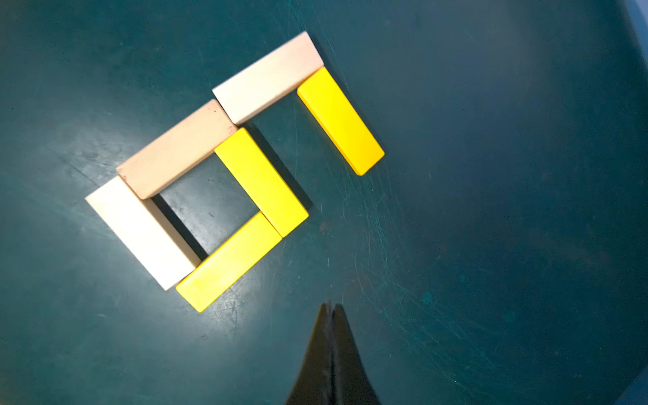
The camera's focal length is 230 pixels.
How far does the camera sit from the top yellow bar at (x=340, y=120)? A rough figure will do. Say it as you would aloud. Eight inches
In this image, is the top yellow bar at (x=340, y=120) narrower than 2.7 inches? Yes
